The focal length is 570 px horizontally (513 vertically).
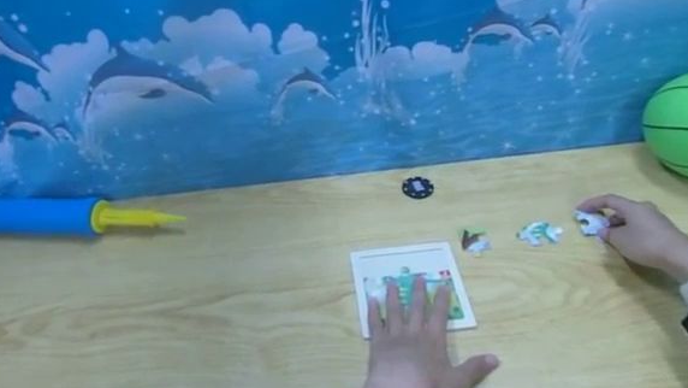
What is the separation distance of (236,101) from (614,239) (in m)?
0.42

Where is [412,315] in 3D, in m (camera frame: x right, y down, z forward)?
(0.064, 0.127, 0.593)

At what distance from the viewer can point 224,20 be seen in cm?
58.8

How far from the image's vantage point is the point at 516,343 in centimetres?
58.1

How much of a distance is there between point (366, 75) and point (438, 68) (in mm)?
83

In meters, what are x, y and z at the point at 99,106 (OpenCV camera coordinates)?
(-0.290, -0.112, 0.646)

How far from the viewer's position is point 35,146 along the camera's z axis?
699 millimetres

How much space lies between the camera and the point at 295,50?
0.62 meters

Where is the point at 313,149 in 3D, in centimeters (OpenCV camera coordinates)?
(-3.9, -6.3, 72.6)

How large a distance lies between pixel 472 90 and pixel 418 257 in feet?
0.74

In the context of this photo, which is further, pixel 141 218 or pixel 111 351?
pixel 141 218

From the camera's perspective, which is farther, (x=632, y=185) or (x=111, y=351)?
(x=632, y=185)

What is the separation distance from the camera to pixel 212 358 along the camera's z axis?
59.5 centimetres

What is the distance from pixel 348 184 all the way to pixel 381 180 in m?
0.04

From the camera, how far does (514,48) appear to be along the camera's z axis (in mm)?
655

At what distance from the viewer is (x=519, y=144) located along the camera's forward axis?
750 mm

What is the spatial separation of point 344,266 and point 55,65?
16.56 inches

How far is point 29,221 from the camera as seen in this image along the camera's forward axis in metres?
0.70

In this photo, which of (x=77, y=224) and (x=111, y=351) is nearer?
(x=111, y=351)

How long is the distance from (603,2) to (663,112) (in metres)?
0.15

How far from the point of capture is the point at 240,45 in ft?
2.01
